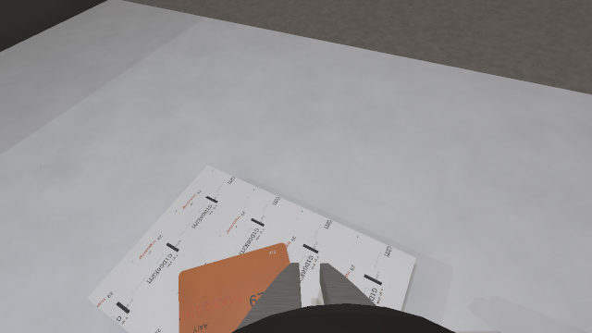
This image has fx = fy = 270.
Quick one: in the hand's frame, is the card up or down from the tool line, and how far in centimetres?
Answer:
4.5 cm down
Operator check: the book left or right of TCP?
Answer:
left
Report the distance the book lies ahead of the fingertips along the gripper's heading. Give it in centimetres.
Answer:
9.7 cm
what's the side-to-side gap from the fingers to the card
Give it in centimetres.
Answer:
5.7 cm to the left
In which lateral direction, left or right, does the surface at [179, 100] sit relative to the gripper?
Answer:
left
How much more must the gripper move forward for its fingers to be level with the card in centimetres?
Answer:
6.3 cm
Horizontal alignment with the surface at [224, 166] requires moving which way, left or right?
Answer:
left
Measure the gap from the fingertips to the surface at [575, 243]. Give it in centimetres.
Answer:
26.1 cm
